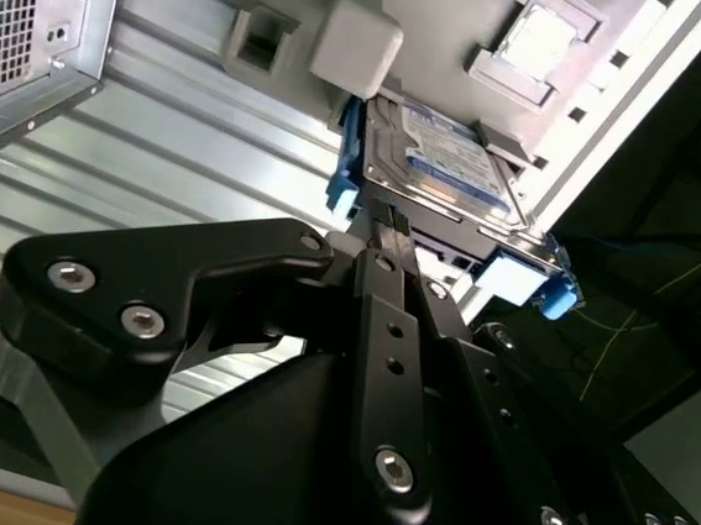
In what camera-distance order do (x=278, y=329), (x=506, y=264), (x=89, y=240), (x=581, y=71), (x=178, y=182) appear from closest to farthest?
(x=89, y=240), (x=278, y=329), (x=506, y=264), (x=581, y=71), (x=178, y=182)

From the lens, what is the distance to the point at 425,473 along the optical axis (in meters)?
0.067

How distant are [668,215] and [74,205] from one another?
1.347m

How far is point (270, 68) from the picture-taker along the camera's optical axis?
281 millimetres

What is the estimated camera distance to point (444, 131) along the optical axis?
0.291 m

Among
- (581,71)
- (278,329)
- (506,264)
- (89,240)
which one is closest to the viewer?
(89,240)

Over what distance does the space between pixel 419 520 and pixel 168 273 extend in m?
0.055

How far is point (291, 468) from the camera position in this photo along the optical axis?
67 millimetres

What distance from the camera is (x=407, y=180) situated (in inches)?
8.22

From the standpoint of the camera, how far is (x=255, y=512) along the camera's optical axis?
2.32 inches

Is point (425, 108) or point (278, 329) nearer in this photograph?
point (278, 329)

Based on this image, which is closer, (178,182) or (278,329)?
(278,329)

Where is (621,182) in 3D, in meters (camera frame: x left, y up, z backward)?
(-0.673, 0.200, -1.208)

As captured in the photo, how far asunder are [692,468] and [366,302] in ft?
5.907

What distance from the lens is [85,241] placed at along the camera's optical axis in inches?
3.14

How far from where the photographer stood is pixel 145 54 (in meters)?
0.321

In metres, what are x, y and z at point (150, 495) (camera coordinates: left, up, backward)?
(0.023, -0.026, -0.055)

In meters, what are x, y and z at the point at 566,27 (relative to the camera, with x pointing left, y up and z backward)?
(-0.126, 0.137, -0.283)

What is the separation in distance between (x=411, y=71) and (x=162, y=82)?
0.549 feet

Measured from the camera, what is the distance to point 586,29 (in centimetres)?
28.6

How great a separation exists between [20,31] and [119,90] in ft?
0.306

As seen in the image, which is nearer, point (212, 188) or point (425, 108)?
point (425, 108)
